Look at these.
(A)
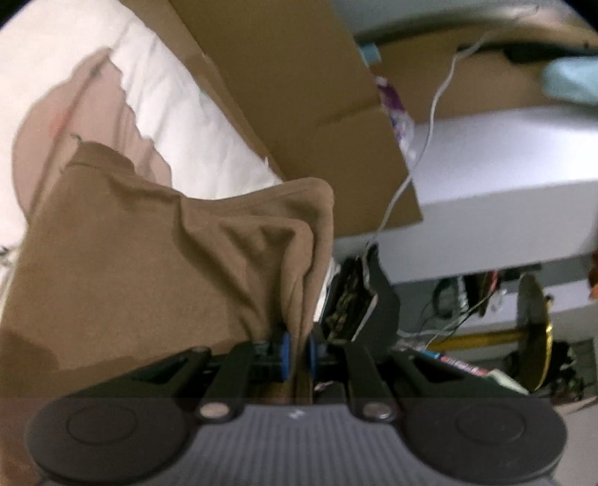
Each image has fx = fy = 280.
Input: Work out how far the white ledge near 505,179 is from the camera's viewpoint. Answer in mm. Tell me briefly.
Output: Roughly 375mm from the viewpoint.
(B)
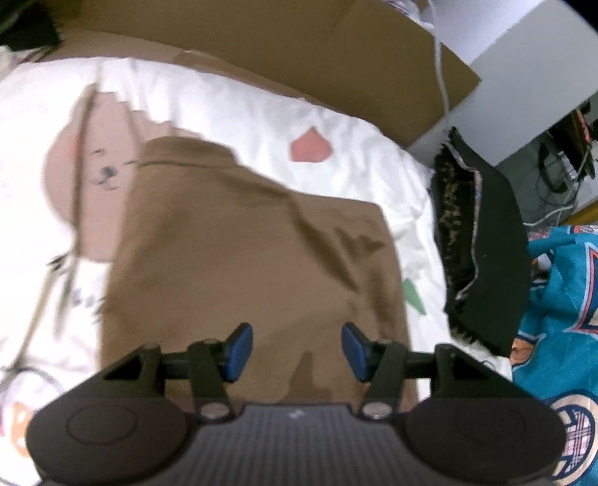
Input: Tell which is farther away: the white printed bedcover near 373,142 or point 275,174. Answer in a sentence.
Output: I'd go with the white printed bedcover near 373,142.
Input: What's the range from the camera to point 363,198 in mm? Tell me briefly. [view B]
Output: 329mm.
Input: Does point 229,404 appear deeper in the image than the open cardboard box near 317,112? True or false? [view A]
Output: false
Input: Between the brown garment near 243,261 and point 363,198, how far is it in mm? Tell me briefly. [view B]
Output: Estimated: 190mm.
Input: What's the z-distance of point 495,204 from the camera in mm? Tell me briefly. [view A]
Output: Maybe 395mm.
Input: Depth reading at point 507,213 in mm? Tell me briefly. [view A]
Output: 400mm, roughly.
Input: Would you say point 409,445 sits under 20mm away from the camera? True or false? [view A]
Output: false
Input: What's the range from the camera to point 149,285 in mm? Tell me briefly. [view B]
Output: Roughly 171mm from the viewpoint.
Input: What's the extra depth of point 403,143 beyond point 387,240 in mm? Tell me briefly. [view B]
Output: By about 188mm.
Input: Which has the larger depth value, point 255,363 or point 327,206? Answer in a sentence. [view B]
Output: I'd go with point 327,206.
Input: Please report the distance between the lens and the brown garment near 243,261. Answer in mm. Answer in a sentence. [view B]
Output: It's roughly 208mm from the lens.
